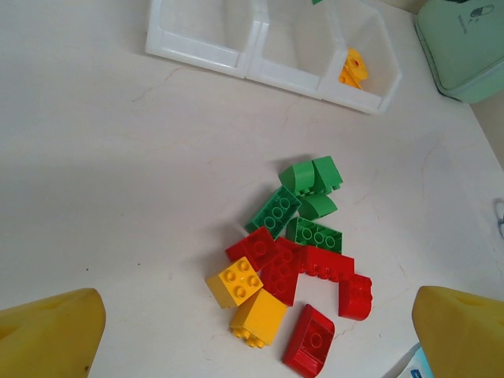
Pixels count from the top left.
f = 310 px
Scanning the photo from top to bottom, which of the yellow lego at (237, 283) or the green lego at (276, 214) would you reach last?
The yellow lego
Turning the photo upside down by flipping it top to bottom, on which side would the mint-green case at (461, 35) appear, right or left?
Right
